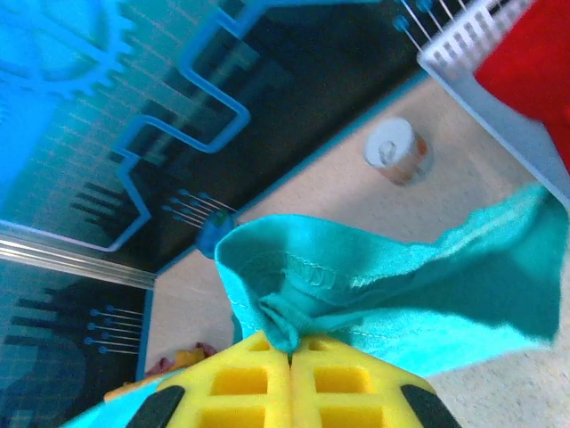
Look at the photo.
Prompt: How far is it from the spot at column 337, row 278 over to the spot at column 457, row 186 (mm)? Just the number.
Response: 397

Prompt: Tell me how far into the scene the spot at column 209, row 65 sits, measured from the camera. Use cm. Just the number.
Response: 53

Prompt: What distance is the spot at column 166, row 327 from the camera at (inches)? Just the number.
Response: 34

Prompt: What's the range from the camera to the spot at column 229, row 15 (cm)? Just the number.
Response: 47

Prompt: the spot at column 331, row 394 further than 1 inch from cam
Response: Yes.

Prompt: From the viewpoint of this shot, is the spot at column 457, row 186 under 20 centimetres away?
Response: No.

